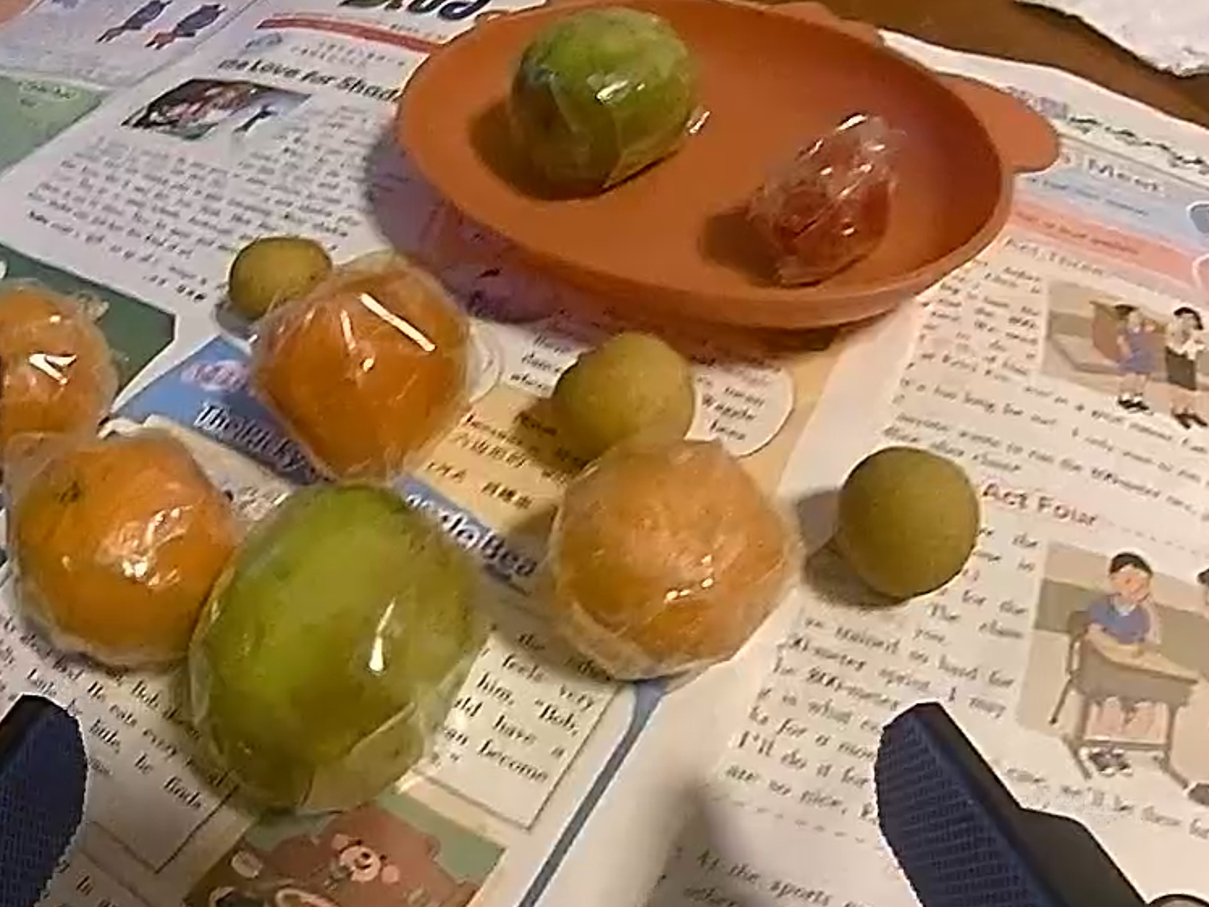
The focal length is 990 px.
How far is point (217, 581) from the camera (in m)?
0.146
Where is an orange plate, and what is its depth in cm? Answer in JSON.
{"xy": [952, 134], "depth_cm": 22.5}
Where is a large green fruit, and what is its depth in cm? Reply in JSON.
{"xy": [338, 652], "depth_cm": 13.1}
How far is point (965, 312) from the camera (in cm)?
21.1
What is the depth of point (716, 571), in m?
0.142
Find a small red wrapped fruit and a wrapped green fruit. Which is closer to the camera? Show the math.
Small red wrapped fruit: at (823, 199), depth: about 20.0 cm
Wrapped green fruit: at (600, 97), depth: about 22.4 cm
Compare the depths: 20.0 < 22.4
Closer to the camera: small red wrapped fruit
